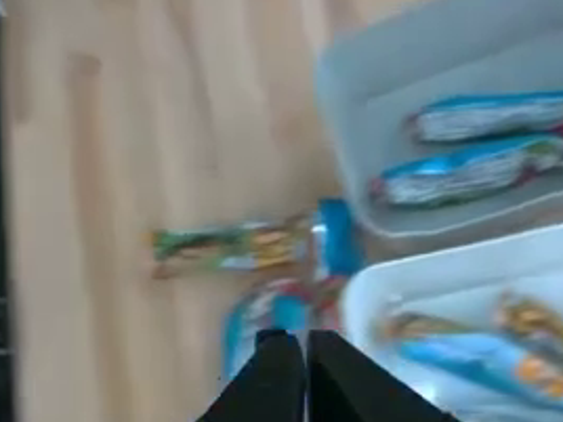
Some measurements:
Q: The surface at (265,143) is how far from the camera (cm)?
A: In camera coordinates, the surface at (265,143) has a depth of 52.6 cm.
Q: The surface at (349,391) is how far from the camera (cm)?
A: In camera coordinates, the surface at (349,391) has a depth of 8.1 cm.
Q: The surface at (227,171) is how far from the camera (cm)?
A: In camera coordinates, the surface at (227,171) has a depth of 52.5 cm.
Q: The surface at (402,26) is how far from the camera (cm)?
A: In camera coordinates, the surface at (402,26) has a depth of 44.0 cm.
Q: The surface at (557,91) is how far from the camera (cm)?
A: In camera coordinates, the surface at (557,91) has a depth of 43.5 cm.
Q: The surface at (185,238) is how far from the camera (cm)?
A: In camera coordinates, the surface at (185,238) has a depth of 49.8 cm.
